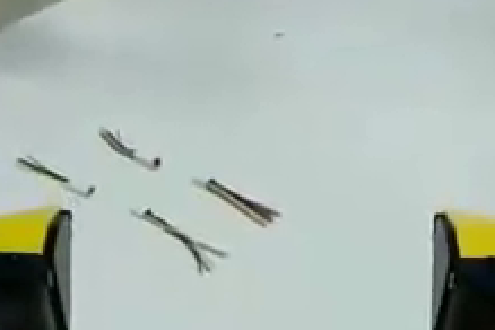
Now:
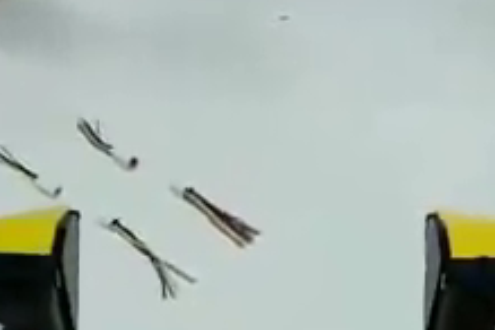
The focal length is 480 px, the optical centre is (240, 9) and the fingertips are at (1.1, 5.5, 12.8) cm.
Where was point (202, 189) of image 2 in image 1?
[222, 180]
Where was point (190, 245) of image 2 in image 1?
[217, 227]
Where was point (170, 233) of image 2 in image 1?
[197, 219]
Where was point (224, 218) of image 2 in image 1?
[247, 203]
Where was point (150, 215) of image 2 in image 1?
[176, 205]
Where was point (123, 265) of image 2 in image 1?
[154, 249]
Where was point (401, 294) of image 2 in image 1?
[409, 278]
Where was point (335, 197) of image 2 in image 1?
[342, 184]
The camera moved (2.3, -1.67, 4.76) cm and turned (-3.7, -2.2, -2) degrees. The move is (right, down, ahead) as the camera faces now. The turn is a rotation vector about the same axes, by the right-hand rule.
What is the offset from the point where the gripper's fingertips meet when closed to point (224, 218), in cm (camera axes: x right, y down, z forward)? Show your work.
In image 1: (247, 203)
Lens distortion: large, but it mostly cancels out here
With the camera's turn undone = (247, 203) rotated by (3.7, 2.2, 2) degrees = (259, 168)
Disparity in y = 168 - 218 = -50 px
Pixels from centre = 168 - 9 = 159 px
Depth = (focal length * move down - pixels from centre * move ahead) / disparity = (480 * (-1.67) - 159 * 4.76) / (-50) = (-801.6 - 756.84) / (-50) = -1558.44 / (-50) = 31.2 cm
Right of the camera ~ -1.1 cm
Down from the camera ~ 14.6 cm
From the fingertips = (right, down, depth) - fingertips = (-1.1, 14.6, 31.2) - (1.1, 5.5, 12.8) = (-2.2, 9.1, 18.4) cm
Between the fingers? no
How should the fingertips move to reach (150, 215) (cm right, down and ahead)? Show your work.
In image 1: (176, 205)
Lens distortion: large, but it mostly cancels out here
With the camera's turn undone = (176, 205) rotated by (3.7, 2.2, 2) degrees = (190, 167)
Disparity in y = 167 - 215 = -48 px
Pixels from centre = 167 - 9 = 158 px
Depth = (focal length * move down - pixels from centre * move ahead) / disparity = (480 * (-1.67) - 158 * 4.76) / (-48) = (-801.6 - 752.08) / (-48) = -1553.68 / (-48) = 32.4 cm
Right of the camera ~ -6.6 cm
Down from the camera ~ 15.1 cm
From the fingertips = (right, down, depth) - fingertips = (-6.6, 15.1, 32.4) - (1.1, 5.5, 12.8) = (-7.7, 9.6, 19.6) cm
Between the fingers? no
